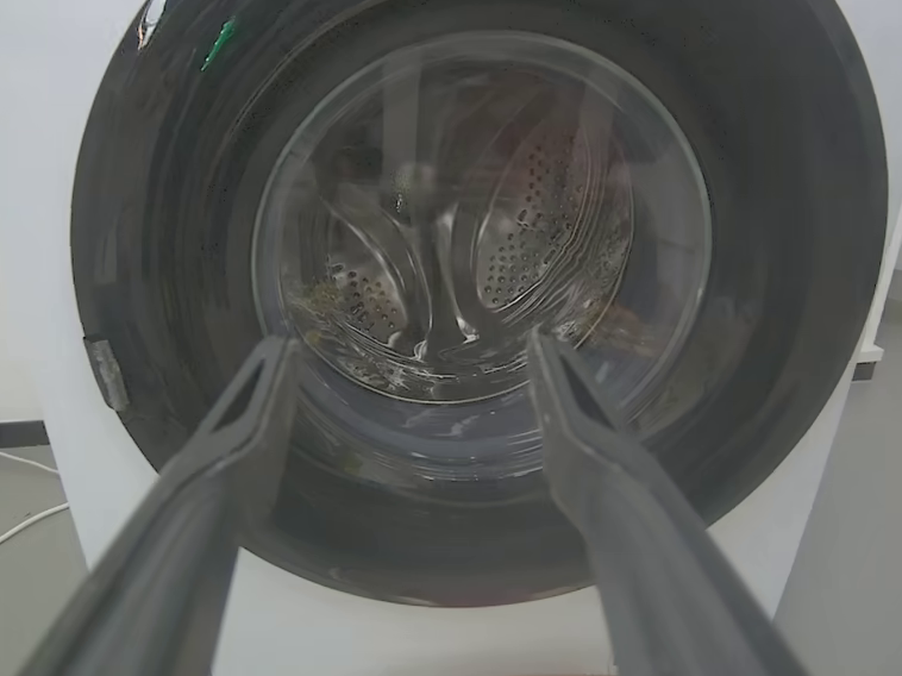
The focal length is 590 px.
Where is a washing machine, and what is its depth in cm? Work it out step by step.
Pixel: (399, 133)
Edge pixels: (17, 321), (863, 321)
Size in the image = 863 - 17 = 846 px
Physical size: about 54.3 cm
Depth = focal length * physical size / size in the image = 590 * 54.3 / 846 = 37.9 cm
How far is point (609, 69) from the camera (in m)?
0.337
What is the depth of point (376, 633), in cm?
50.8
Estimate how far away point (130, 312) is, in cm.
34.4
